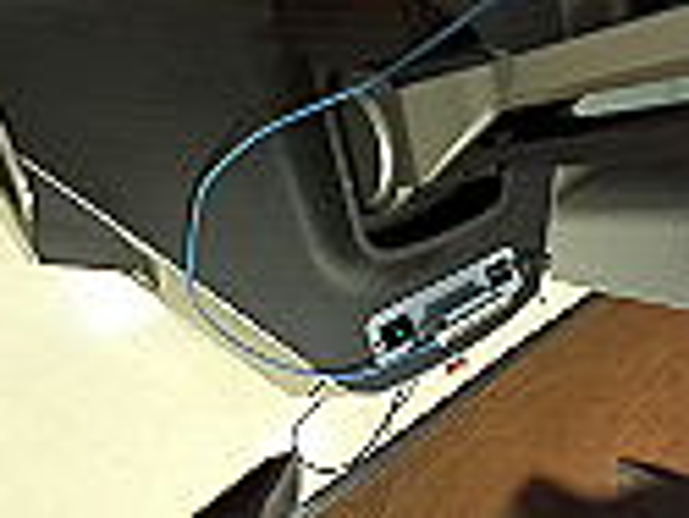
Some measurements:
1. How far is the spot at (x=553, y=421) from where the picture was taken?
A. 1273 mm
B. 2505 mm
A
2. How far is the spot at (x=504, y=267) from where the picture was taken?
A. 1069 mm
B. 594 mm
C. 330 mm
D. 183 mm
B
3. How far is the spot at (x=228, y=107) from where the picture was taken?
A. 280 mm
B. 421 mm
B
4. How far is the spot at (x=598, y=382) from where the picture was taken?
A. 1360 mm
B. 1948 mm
A
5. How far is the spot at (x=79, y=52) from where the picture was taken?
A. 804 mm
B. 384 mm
B
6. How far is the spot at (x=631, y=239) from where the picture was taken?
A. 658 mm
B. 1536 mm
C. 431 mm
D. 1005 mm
D
